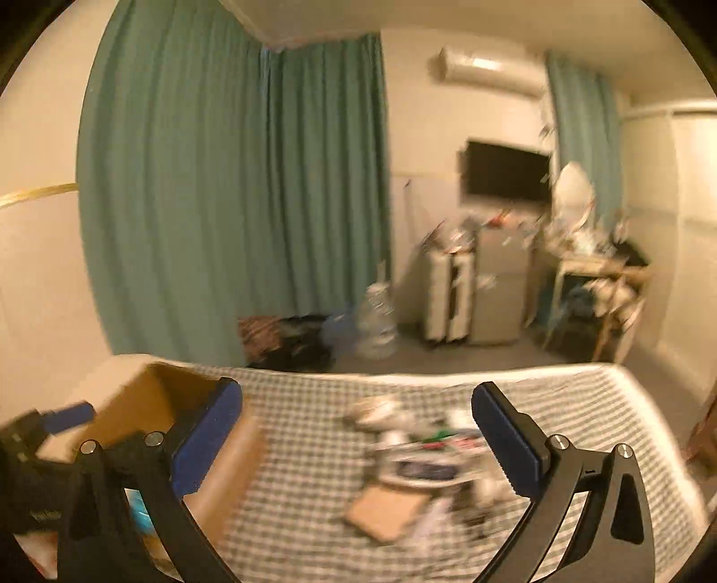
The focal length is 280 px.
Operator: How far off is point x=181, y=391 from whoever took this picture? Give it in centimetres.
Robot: roughly 39.0cm
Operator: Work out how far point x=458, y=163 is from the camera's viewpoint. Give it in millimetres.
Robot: roughly 1690mm
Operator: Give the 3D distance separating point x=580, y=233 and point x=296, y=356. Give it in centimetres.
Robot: roughly 221.7cm
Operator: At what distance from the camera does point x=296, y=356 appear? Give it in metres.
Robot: roughly 1.604m
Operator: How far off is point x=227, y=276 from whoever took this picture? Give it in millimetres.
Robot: roughly 1366mm
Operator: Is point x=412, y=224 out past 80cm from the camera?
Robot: yep
